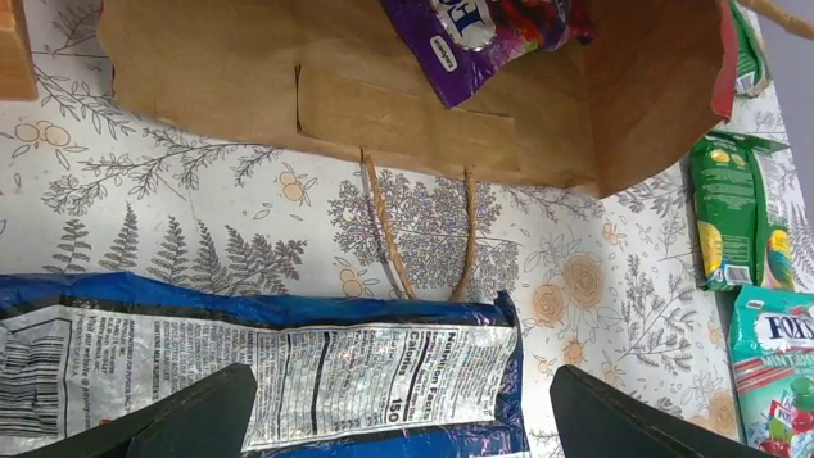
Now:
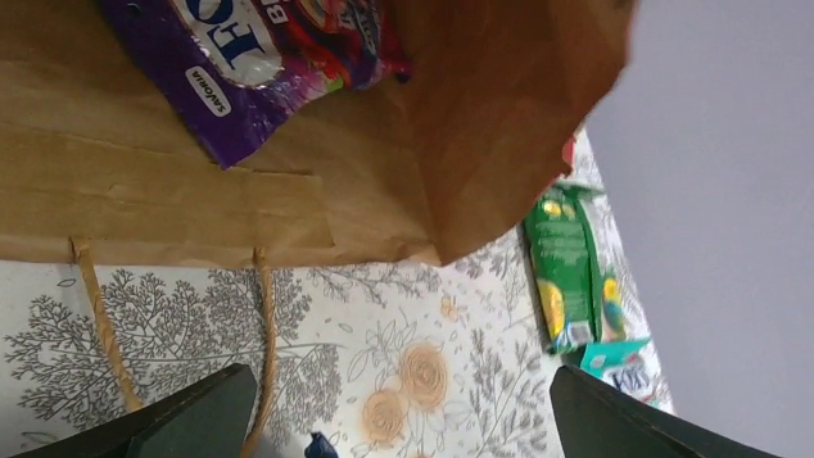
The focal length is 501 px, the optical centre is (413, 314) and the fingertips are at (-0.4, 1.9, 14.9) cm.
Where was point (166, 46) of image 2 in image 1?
[419, 23]
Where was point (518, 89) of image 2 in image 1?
[686, 50]
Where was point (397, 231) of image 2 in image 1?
[567, 166]
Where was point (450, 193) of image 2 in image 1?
[614, 138]
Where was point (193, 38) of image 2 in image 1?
[437, 16]
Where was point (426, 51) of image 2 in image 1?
[607, 18]
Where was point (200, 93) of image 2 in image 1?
[438, 54]
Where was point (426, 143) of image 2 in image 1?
[599, 96]
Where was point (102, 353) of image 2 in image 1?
[374, 219]
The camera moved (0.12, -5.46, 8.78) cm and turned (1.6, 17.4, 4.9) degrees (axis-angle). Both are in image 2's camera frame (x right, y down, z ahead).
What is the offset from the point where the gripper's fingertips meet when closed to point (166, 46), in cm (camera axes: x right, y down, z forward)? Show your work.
In image 1: (419, 23)
Lens distortion: small
Without the rotation = (419, 23) rotated by (-1.6, -17.4, -4.9) degrees = (238, 34)
Parallax in x = 238 - 166 = 72 px
Pixels from centre = 238 - 413 = -175 px
Depth = (focal length · move right - pixels from centre · move ahead) / parallax = (501 · 0.12 - (-175) · 8.78) / 72 = (60.12 - (-1536.5)) / 72 = 1596.62 / 72 = 22.2 cm
Right of the camera ≈ -11.1 cm
Down from the camera ≈ -12.1 cm
From the fingertips = (right, down, depth) - fingertips = (-11.1, -12.1, 22.2) - (-0.4, 1.9, 14.9) = (-10.7, -14.0, 7.3) cm
Between the fingers? no
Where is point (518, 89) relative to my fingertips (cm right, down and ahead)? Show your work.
In image 1: (686, 50)
Lens distortion: too large to triangulate
Estimated depth ≈ 23.3 cm
Right of the camera = (x - centre x) · depth / focal length = (518 - 413) · 23.3 / 501 = 4.9 cm
Down from the camera = (y - centre y) · depth / focal length = (89 - 314) · 23.3 / 501 = -10.5 cm
From the fingertips = (right, down, depth) - fingertips = (4.9, -10.5, 23.3) - (-0.4, 1.9, 14.9) = (5.3, -12.4, 8.4) cm
Between the fingers? no
